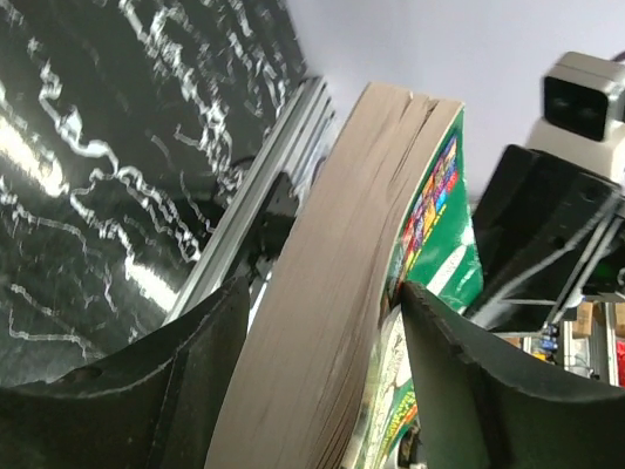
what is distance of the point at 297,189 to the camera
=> 28.0 inches, roughly.
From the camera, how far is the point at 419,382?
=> Roughly 4.4 inches from the viewpoint.
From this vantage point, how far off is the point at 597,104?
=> 9.5 inches from the camera.
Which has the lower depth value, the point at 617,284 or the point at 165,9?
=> The point at 617,284.
